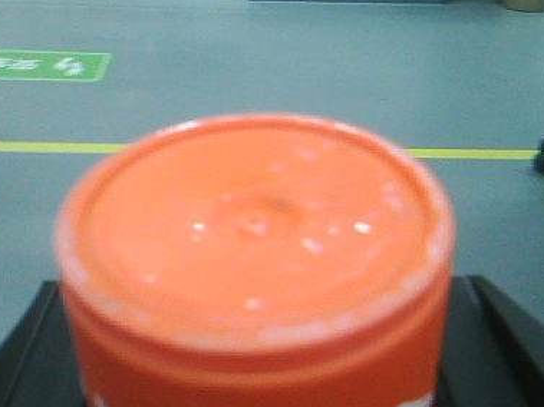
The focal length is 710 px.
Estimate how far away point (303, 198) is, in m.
0.087
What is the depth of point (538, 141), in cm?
229.7
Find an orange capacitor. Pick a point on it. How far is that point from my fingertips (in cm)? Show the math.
Where the fingertips would meet: pixel (254, 309), depth ≈ 12.0 cm
Orange capacitor: pixel (254, 287), depth ≈ 7.4 cm
Ahead = object depth − fingertip depth = 7.4 − 12.0 = -4.6 cm
Right of the fingertips ≈ 0.0 cm
Down from the fingertips ≈ -1.4 cm
Straight-line distance = √(ahead² + right² + down²) = √((-4.6)² + 0.0² + (-1.4)²) = 4.8 cm
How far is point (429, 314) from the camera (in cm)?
7.5
